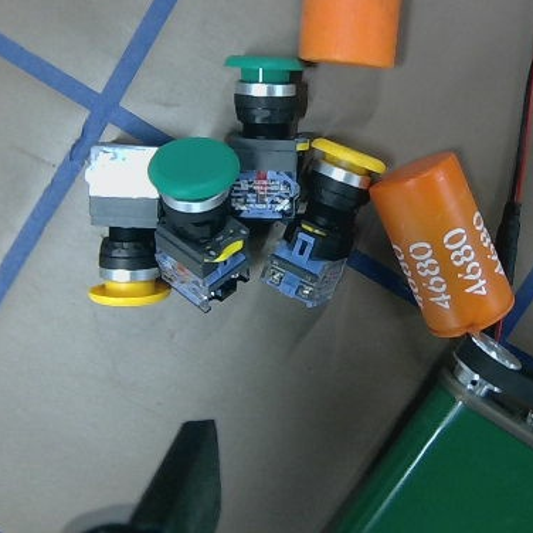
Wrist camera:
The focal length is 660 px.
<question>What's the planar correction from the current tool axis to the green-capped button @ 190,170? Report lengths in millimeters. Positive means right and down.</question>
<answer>-86, -54</answer>
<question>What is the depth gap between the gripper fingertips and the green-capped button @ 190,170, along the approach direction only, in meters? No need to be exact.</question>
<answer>0.12</answer>
